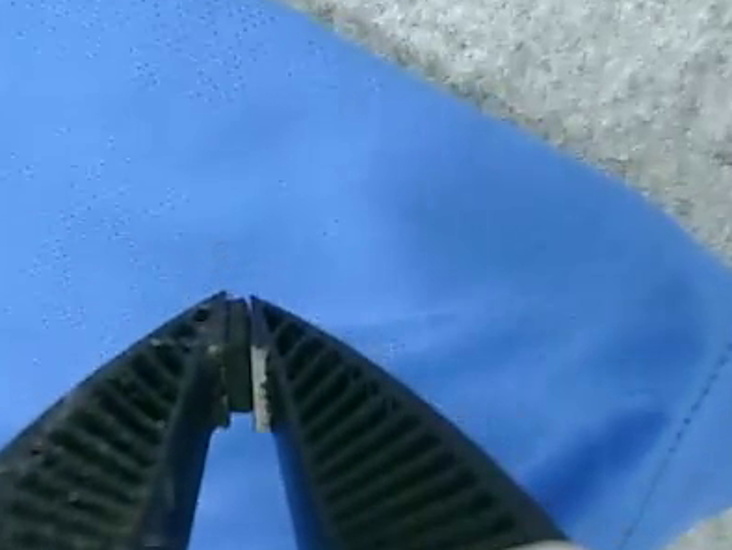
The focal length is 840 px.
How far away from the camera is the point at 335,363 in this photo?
0.118m

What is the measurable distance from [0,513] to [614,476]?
0.131 meters

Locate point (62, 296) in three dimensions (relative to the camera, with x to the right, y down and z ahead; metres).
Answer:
(-0.061, 0.004, 0.168)

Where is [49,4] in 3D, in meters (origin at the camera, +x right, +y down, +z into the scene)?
(-0.057, -0.049, 0.146)

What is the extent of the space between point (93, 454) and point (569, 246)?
4.04 inches

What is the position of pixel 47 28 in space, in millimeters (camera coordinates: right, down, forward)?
(-58, -45, 147)

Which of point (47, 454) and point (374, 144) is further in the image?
point (374, 144)

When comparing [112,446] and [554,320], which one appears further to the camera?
[554,320]

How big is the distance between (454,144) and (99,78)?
67 millimetres

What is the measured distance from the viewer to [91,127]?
6.09 inches

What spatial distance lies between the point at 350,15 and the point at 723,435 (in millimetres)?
112

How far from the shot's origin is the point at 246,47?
5.90 inches

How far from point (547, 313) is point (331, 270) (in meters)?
0.043

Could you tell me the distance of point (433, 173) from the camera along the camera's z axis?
16.0 centimetres

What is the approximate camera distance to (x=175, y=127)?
0.155m

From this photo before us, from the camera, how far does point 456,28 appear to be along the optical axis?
0.158 m

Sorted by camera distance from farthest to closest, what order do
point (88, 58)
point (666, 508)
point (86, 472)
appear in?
1. point (666, 508)
2. point (88, 58)
3. point (86, 472)

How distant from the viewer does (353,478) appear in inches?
3.75

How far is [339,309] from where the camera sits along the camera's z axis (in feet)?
0.557

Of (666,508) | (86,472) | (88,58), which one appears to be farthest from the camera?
(666,508)

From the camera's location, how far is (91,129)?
155mm

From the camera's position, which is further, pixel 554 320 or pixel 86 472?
pixel 554 320

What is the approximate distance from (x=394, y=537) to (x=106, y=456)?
0.108 ft
